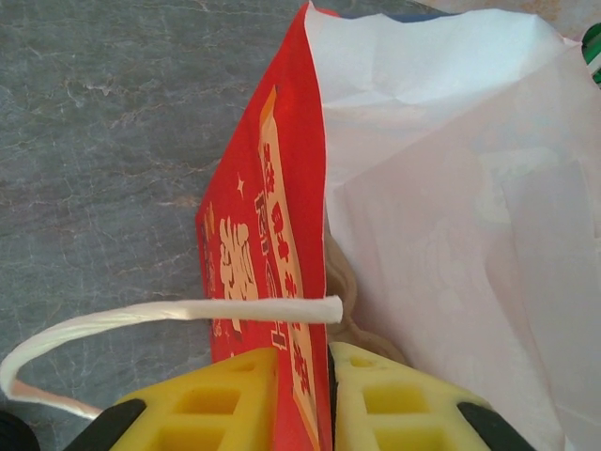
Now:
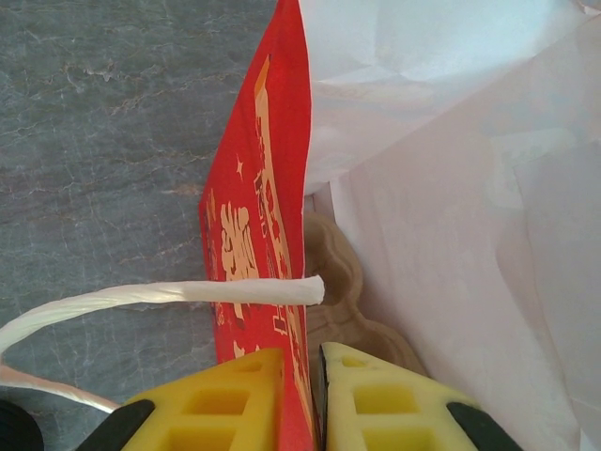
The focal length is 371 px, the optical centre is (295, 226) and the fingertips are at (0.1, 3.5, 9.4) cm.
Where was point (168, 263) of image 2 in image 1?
[165, 274]
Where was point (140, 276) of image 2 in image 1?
[137, 287]
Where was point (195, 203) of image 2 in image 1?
[192, 214]
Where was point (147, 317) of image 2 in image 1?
[144, 327]
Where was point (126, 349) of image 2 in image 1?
[123, 359]
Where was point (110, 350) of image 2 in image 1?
[107, 361]
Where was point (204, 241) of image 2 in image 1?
[201, 253]
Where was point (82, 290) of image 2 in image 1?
[80, 301]
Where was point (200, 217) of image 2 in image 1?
[197, 228]
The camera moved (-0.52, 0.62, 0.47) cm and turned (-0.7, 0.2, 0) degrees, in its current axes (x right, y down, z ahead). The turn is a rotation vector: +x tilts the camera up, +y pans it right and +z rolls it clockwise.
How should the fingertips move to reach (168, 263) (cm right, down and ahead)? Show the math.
Same point in image 1: (165, 274)
Lens distortion: small
With the camera's turn undone = (165, 274) rotated by (0.7, -0.2, 0) degrees = (164, 269)
Disparity in y = 269 - 263 = 6 px, too small to triangulate
Estimated depth ≈ 31.7 cm
Right of the camera ≈ -11.0 cm
Down from the camera ≈ 3.2 cm
From the fingertips = (right, down, depth) - fingertips = (-11.0, 3.2, 31.7) - (0.1, 3.5, 9.4) = (-11.1, -0.3, 22.3) cm
If I closed now, would that point be between the fingertips? no
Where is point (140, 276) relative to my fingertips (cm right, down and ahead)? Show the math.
Same point in image 1: (137, 287)
Lens distortion: small
With the camera's turn undone = (137, 287) rotated by (0.7, -0.2, 0) degrees = (136, 282)
Disparity in y = 282 - 276 = 6 px, too small to triangulate
Estimated depth ≈ 30.8 cm
Right of the camera = (x - centre x) * depth / focal length = (140 - 295) * 30.8 / 371 = -12.9 cm
Down from the camera = (y - centre y) * depth / focal length = (276 - 226) * 30.8 / 371 = 4.2 cm
From the fingertips = (right, down, depth) - fingertips = (-12.9, 4.2, 30.8) - (0.1, 3.5, 9.4) = (-13.0, 0.7, 21.4) cm
If I closed now, would that point be between the fingertips? no
